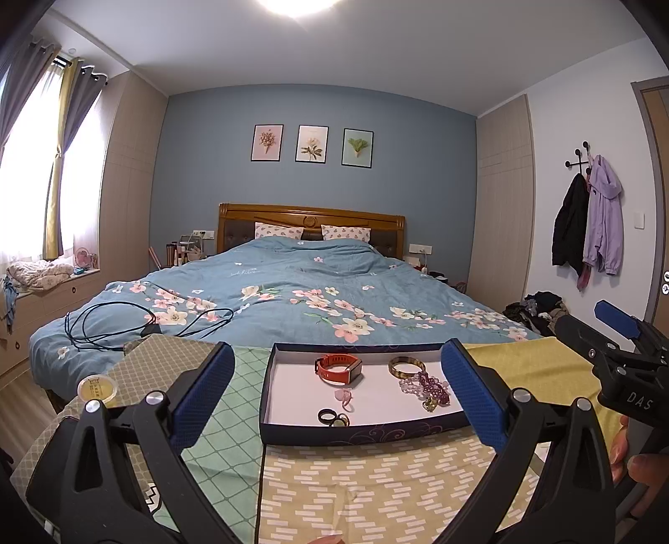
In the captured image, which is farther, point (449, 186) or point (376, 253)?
point (449, 186)

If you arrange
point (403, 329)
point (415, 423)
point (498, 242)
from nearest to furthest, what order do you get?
point (415, 423) → point (403, 329) → point (498, 242)

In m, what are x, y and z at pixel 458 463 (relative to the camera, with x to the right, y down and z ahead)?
(0.126, 0.202, 0.189)

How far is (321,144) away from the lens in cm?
232.6

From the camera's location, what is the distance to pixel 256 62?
5.664 ft

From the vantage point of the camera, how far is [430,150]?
7.889 ft

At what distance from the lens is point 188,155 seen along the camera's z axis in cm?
222.6

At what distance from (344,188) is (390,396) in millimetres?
2306

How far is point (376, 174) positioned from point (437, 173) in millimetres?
677

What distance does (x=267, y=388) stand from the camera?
0.279 meters

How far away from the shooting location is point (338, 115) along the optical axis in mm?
2286

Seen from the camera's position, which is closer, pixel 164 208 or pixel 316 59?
pixel 316 59

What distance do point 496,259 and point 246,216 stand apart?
7.998 feet

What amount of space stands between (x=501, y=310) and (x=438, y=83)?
88.45 inches

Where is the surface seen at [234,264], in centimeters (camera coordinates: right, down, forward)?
(-63.7, -3.3, 151.1)

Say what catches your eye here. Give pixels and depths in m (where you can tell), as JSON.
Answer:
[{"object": "orange smartwatch", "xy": [338, 368]}, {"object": "patterned bangle", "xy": [407, 365]}, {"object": "round clear-lidded tin", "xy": [96, 388]}, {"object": "purple bead bracelet", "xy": [429, 387]}, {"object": "dark blue tray", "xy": [360, 431], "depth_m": 0.221}]

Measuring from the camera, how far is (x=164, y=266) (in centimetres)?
238.2

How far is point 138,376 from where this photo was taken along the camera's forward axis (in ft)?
0.849
